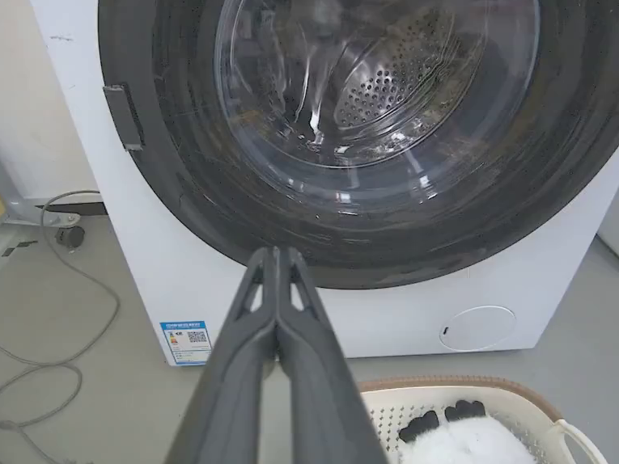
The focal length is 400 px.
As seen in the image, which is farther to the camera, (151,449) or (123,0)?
(151,449)

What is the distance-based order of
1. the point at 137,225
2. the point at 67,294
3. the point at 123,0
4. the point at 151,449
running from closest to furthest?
the point at 123,0, the point at 137,225, the point at 151,449, the point at 67,294

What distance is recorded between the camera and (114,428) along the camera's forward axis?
60.2 cm

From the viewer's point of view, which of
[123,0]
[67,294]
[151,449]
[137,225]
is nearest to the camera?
[123,0]

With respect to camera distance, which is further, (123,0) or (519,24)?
(519,24)

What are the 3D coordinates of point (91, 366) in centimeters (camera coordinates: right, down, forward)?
(-40.0, 24.7, 69.3)

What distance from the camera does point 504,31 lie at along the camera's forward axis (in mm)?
387

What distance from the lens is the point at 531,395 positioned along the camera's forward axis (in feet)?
1.536

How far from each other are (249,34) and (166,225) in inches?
9.33

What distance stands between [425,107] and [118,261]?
0.786m

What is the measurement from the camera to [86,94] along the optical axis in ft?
1.222

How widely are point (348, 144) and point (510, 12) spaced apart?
0.653 feet

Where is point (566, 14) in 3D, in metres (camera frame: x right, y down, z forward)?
(0.217, -0.185, 0.341)

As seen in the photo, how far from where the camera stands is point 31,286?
874 mm

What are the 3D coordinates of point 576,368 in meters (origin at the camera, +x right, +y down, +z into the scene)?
(0.441, 0.227, 0.668)

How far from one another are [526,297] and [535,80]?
327 millimetres

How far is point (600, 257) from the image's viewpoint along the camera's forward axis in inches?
34.61

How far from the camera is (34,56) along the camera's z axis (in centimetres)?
82.7

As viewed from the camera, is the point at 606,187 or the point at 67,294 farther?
the point at 67,294

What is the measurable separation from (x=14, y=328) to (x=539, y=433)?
93.1 centimetres

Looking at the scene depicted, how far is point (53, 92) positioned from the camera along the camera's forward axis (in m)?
0.878

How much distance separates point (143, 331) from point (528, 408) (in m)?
0.646

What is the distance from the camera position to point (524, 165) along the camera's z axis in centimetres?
41.1
